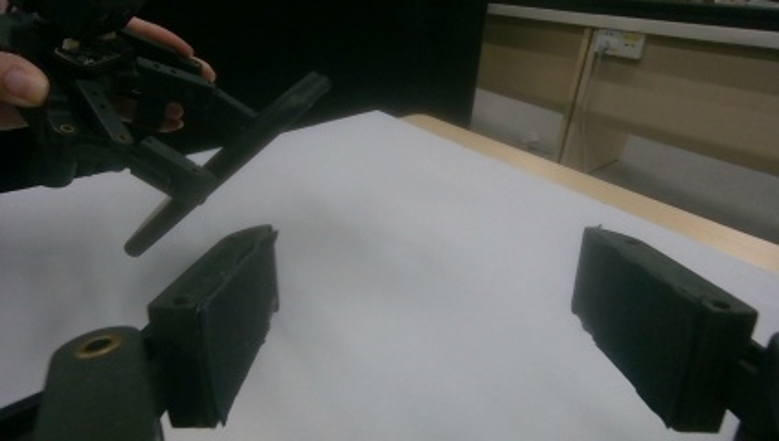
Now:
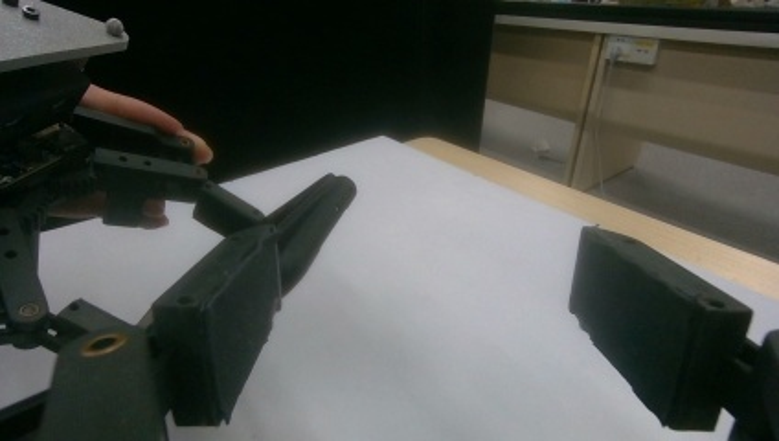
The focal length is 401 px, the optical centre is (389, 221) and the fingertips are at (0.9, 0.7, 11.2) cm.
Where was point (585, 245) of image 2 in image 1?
[535, 121]
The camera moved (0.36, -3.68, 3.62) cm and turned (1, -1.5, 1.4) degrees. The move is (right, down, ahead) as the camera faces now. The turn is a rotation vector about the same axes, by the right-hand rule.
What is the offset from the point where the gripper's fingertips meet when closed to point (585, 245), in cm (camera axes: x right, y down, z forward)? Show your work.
In image 1: (535, 121)
Lens distortion: small
Without the rotation = (535, 121) rotated by (-1, 1.5, -1.4) degrees = (544, 124)
Shift in y = 124 − 245 = -121 px
Pixels from centre = 124 − 221 = -97 px
Depth = (focal length × move down − pixels from centre × move ahead) ÷ shift = (401 × (-3.68) − (-97) × 3.62) ÷ (-121) = (-1475.68 − (-351.14)) ÷ (-121) = -1124.54 ÷ (-121) = 9.3 cm
Right of the camera = (x − centre x) × depth ÷ focal length = (585 − 389) × 9.3 ÷ 401 = 4.5 cm
Down from the camera = (y − centre y) × depth ÷ focal length = (245 − 221) × 9.3 ÷ 401 = 0.6 cm
From the fingertips = (right, down, depth) − fingertips = (4.5, 0.6, 9.3) − (0.9, 0.7, 11.2) = (3.6, -0.1, -1.9) cm
If I closed now, would that point be between the fingertips? maybe
